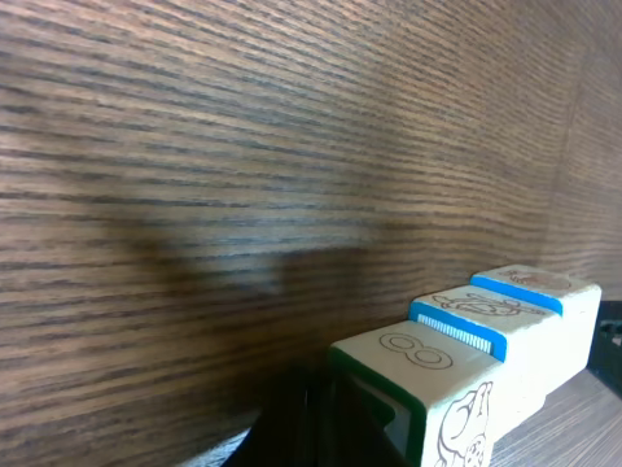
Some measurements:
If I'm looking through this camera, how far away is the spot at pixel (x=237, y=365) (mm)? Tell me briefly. Close to 88 millimetres.
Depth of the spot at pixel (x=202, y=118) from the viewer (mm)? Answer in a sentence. It's about 74 millimetres away.
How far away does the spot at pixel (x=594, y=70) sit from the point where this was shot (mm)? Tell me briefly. Estimated at 170 millimetres.
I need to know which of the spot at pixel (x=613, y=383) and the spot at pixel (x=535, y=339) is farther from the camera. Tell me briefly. The spot at pixel (x=613, y=383), I'd say.
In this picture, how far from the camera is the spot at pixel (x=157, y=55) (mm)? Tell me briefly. About 68 millimetres from the camera.
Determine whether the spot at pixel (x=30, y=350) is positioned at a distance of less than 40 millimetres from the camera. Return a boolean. false
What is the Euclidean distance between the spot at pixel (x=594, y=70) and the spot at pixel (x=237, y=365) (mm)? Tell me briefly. 182 millimetres or so.
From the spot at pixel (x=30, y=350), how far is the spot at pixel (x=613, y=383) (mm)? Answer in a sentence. My estimate is 178 millimetres.
